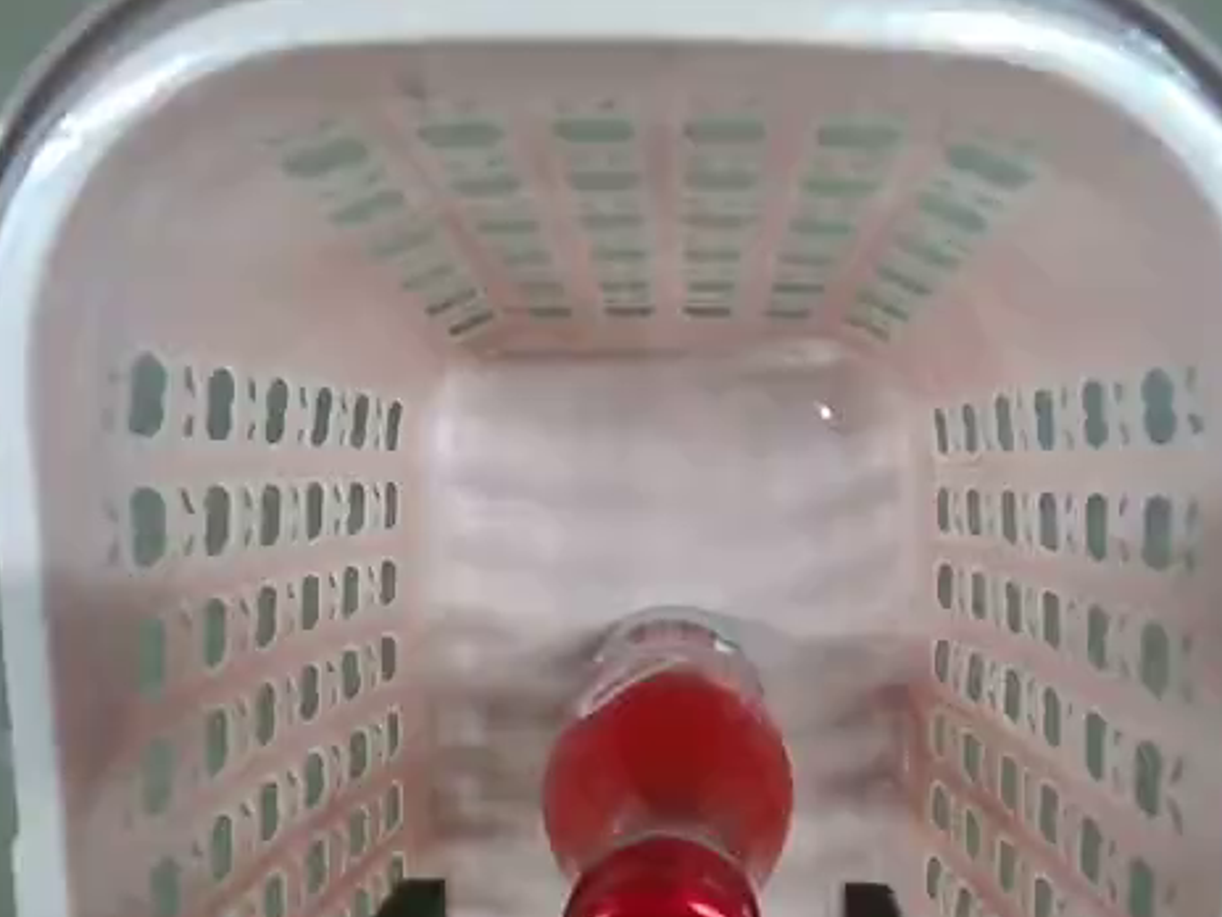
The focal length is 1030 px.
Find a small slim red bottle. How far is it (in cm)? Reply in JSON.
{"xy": [664, 773], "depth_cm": 16.9}
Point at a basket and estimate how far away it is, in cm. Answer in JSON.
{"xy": [430, 312], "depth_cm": 25.8}
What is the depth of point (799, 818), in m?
0.32
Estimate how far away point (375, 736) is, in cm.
27.7
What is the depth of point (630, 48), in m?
0.14
